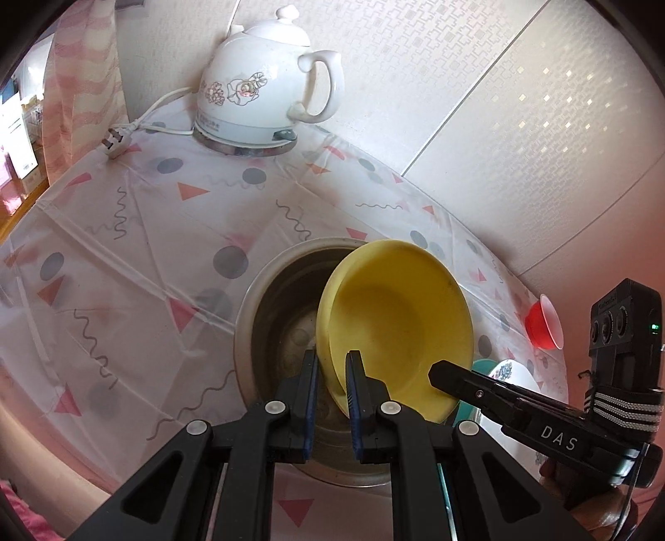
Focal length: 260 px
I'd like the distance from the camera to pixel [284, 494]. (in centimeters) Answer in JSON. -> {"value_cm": 13.6}
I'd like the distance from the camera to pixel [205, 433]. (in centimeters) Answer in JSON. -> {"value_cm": 6.3}
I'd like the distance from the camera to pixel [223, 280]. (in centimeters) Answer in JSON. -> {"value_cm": 19.3}
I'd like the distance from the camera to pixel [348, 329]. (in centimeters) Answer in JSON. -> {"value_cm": 16.5}
